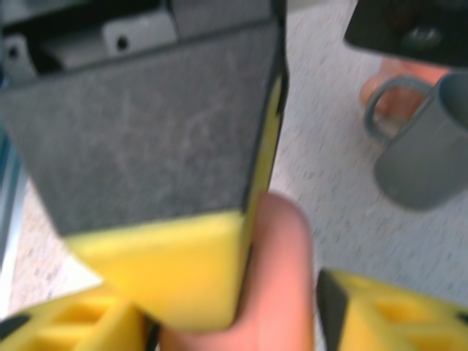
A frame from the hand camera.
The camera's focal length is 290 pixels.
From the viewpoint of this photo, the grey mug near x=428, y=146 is 23 centimetres away.
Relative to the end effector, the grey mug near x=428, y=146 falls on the right.
